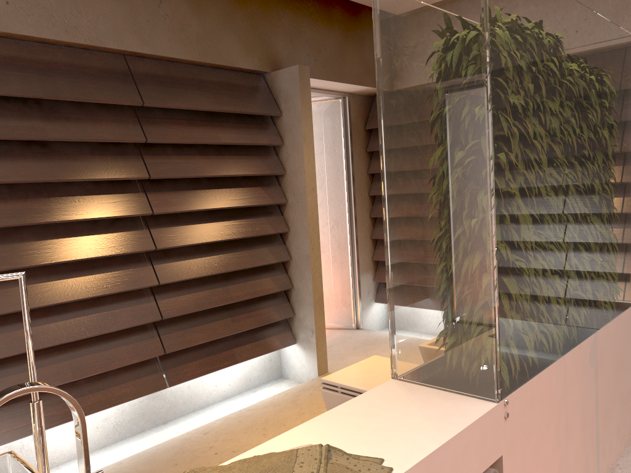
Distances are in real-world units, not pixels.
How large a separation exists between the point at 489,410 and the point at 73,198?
2120 millimetres

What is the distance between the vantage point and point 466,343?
1521mm

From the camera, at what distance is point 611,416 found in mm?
2243

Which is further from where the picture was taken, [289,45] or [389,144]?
[289,45]

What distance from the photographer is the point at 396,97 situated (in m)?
1.60

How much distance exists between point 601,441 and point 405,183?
140 cm

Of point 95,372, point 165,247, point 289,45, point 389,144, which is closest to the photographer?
point 389,144

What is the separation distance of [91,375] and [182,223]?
927mm

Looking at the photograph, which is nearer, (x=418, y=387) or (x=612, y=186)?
(x=418, y=387)

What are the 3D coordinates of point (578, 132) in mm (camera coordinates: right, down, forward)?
(915, -362, 1904)

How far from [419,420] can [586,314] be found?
95cm

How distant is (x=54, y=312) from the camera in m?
2.60

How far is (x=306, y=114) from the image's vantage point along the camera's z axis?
3.46 meters

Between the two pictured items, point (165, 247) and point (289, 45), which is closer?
point (165, 247)

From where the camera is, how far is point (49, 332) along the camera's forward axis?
8.32 ft

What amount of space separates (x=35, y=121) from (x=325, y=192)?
257 cm

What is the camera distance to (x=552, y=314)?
1749 mm

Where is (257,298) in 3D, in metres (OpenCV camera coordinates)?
(-0.38, 0.40, 3.53)

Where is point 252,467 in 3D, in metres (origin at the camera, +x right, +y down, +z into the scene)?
(-0.13, 0.48, 1.13)

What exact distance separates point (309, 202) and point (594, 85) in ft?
6.07

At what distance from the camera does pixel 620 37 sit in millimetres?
2261

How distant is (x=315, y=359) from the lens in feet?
11.7

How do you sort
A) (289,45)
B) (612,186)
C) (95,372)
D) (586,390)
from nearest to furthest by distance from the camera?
(586,390) → (612,186) → (95,372) → (289,45)
